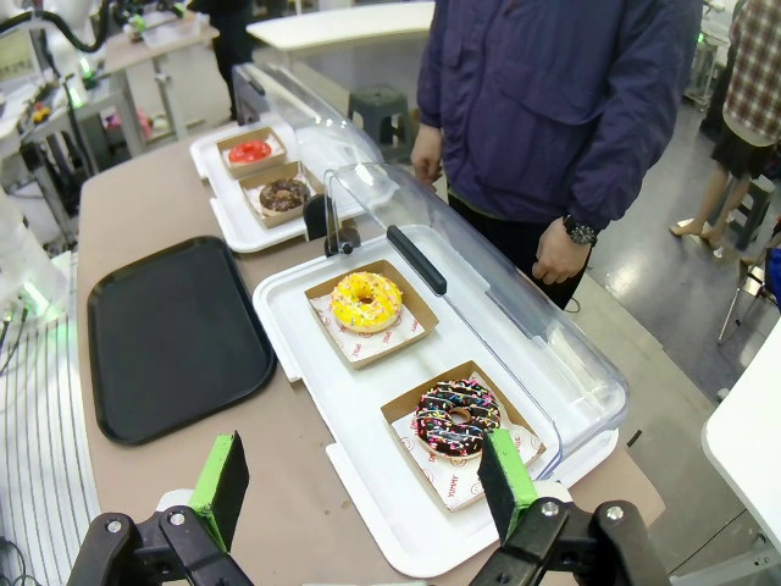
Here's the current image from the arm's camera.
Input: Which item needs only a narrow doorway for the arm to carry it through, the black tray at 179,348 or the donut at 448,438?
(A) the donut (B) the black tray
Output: A
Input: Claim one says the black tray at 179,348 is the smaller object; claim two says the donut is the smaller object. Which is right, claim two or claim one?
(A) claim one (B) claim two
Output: B
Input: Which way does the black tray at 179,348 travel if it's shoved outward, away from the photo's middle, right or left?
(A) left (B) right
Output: A
